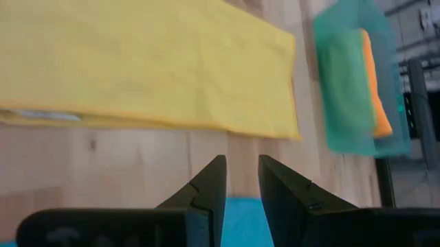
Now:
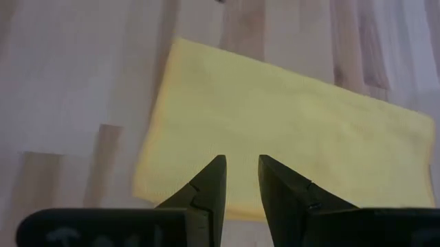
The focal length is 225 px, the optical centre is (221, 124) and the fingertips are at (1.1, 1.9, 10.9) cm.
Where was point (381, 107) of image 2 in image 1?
[255, 23]
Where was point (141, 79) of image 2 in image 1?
out of view
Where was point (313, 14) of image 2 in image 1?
out of view
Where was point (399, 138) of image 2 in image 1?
[269, 52]
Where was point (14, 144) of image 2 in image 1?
out of view
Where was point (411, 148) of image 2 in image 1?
[278, 61]
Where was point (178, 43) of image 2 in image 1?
out of view
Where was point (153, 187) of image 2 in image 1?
out of view
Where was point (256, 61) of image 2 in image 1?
out of view
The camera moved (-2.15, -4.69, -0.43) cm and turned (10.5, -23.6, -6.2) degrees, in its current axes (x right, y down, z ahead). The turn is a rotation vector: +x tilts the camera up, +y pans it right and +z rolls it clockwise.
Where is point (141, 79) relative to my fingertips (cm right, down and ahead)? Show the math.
In image 1: out of view, so can't triangulate
Estimated depth ≈ 18.7 cm
Right of the camera = (x - centre x) · depth / focal length = (141 - 221) · 18.7 / 225 = -6.6 cm
Down from the camera = (y - centre y) · depth / focal length = (79 - 124) · 18.7 / 225 = -3.7 cm
From the fingertips = (right, down, depth) - fingertips = (-6.6, -3.7, 18.7) - (1.1, 1.9, 10.9) = (-7.7, -5.6, 7.8) cm
Would the fingertips close on that exact spot? no
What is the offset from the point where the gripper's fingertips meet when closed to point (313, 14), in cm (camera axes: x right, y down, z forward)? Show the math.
In image 1: out of view, so can't triangulate
Estimated depth ≈ 26.3 cm
Right of the camera ≈ 11.0 cm
Down from the camera ≈ -13.1 cm
From the fingertips = (right, down, depth) - fingertips = (11.0, -13.1, 26.3) - (1.1, 1.9, 10.9) = (9.9, -15.0, 15.4) cm
Would the fingertips close on that exact spot? no
